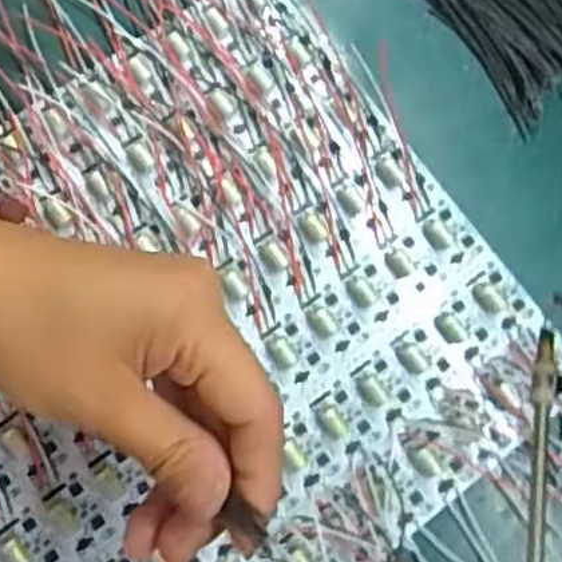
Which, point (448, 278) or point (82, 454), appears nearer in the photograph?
point (82, 454)

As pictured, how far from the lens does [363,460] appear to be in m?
0.358

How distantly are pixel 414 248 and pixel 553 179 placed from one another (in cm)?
7.8

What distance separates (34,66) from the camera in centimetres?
34.6

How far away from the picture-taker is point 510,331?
37.8 centimetres

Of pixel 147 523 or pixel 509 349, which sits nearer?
pixel 147 523

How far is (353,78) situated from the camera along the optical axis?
38.1 cm

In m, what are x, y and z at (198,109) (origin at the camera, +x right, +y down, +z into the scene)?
(-0.038, -0.079, 0.362)

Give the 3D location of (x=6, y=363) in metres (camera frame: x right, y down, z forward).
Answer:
(-0.084, 0.025, 0.242)

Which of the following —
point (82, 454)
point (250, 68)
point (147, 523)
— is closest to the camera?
point (147, 523)

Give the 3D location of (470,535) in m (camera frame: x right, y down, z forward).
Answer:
(0.076, 0.103, 0.361)

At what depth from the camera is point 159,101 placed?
360 mm

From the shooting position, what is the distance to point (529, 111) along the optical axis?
1.292ft

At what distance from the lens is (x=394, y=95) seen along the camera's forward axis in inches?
15.28

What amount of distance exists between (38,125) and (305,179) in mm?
125

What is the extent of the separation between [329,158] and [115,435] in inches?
7.09

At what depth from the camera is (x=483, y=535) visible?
36.1 centimetres

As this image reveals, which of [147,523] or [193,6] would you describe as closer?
[147,523]

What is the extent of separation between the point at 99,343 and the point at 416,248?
183 mm

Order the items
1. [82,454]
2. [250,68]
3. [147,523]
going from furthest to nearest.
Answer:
[250,68] → [82,454] → [147,523]

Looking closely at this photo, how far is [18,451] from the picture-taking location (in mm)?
329

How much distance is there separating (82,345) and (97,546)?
12.9 cm

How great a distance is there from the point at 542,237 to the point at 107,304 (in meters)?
0.231
